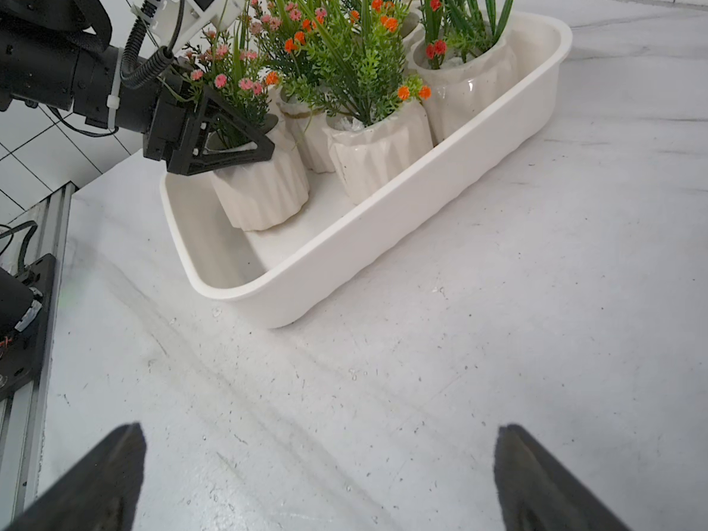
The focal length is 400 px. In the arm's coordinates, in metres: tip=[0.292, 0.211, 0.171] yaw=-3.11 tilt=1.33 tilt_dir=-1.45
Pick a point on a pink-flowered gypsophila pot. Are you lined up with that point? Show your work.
Pink-flowered gypsophila pot: pixel (262, 195)
Spot straight below the gripper: below the image
Offset right in the image ≈ -0.093 m
Offset up in the image ≈ 0.254 m
Image right, in the arm's axes = (cos(yaw), sin(yaw)) = (cos(-3.11), sin(-3.11)) = (-1.000, -0.032)
Image up, in the arm's axes = (-sin(yaw), cos(yaw)) = (0.032, -1.000)
Move = offset right × image right + offset up × image up = -0.093 × (-1.000, -0.032) + 0.254 × (0.032, -1.000) = (0.101, -0.251) m
Target = tip + move = (0.292, 0.211) + (0.101, -0.251) = (0.393, -0.040) m
Length of the move = √(0.101² + (-0.251)²) = 0.271 m
Lined up (within 0.02 m)? 0.271 ≥ 0.02, so no
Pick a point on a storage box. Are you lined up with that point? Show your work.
Storage box: pixel (366, 233)
Spot straight below the gripper: below the image
Offset right in the image ≈ 0.000 m
Offset up in the image ≈ 0.169 m
Image right, in the arm's axes = (cos(yaw), sin(yaw)) = (cos(-3.11), sin(-3.11)) = (-1.000, -0.032)
Image up, in the arm's axes = (-sin(yaw), cos(yaw)) = (0.032, -1.000)
Move = offset right × image right + offset up × image up = 0.000 × (-1.000, -0.032) + 0.169 × (0.032, -1.000) = (0.005, -0.169) m
Target = tip + move = (0.292, 0.211) + (0.005, -0.169) = (0.297, 0.042) m
Length of the move = √(0.005² + (-0.169)²) = 0.169 m
Lined up (within 0.02 m)? 0.169 ≥ 0.02, so no
